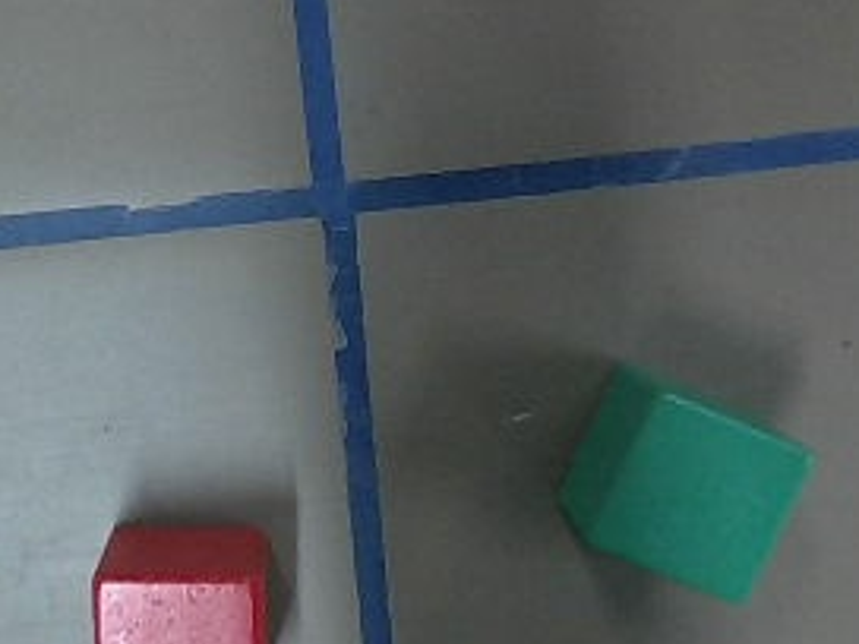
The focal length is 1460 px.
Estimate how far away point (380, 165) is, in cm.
44.3
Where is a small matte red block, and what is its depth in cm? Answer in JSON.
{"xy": [178, 595], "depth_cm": 41.8}
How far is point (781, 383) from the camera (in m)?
0.457
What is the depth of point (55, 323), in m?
0.454
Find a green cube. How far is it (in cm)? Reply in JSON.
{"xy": [677, 487], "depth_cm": 41.0}
